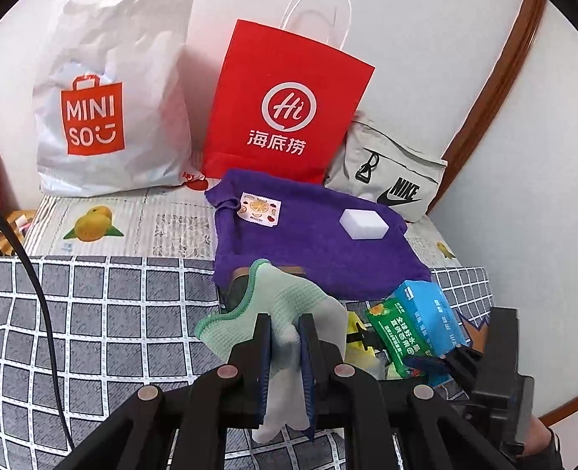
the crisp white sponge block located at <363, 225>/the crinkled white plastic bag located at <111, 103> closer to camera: crinkled white plastic bag
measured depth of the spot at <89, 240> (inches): 10.2
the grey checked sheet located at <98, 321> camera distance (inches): 7.7
